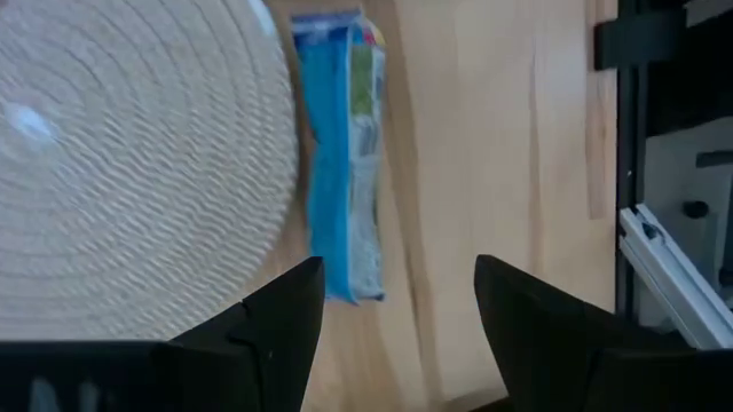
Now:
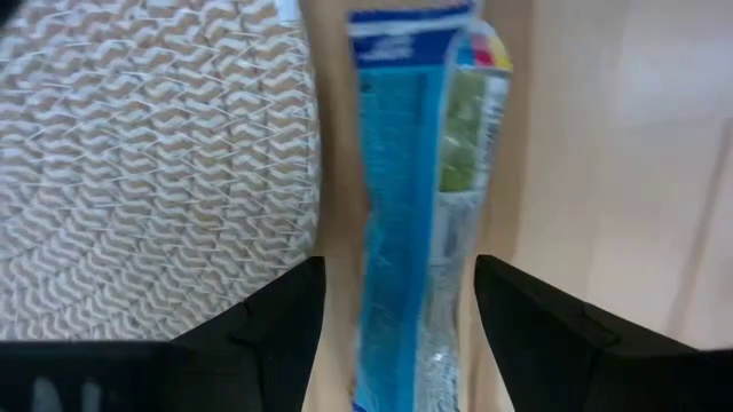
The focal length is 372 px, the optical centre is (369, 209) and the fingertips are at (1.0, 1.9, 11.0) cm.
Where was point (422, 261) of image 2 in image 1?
[346, 162]
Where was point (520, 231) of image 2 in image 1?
[416, 142]
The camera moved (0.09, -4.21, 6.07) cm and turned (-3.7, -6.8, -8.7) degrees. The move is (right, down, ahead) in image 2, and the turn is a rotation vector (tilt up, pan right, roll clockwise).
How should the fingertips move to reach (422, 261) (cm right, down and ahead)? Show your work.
Same point in image 1: (346, 162)
Lens distortion: small
With the camera's turn undone = (346, 162) rotated by (3.7, 6.8, 8.7) degrees = (399, 138)
Parallax in y = 138 - 261 = -123 px
Pixels from centre = 138 - 209 = -71 px
Depth = (focal length * move down - pixels from centre * move ahead) / parallax = (372 * (-4.21) - (-71) * 6.07) / (-123) = (-1566.12 - (-430.97)) / (-123) = -1135.15 / (-123) = 9.2 cm
Right of the camera = (x - centre x) * depth / focal length = (422 - 369) * 9.2 / 372 = 1.3 cm
Down from the camera = (y - centre y) * depth / focal length = (261 - 209) * 9.2 / 372 = 1.3 cm
Offset = (right, down, depth) - fingertips = (1.3, 1.3, 9.2) - (1.0, 1.9, 11.0) = (0.3, -0.6, -1.8) cm
Would the fingertips close on that exact spot? maybe
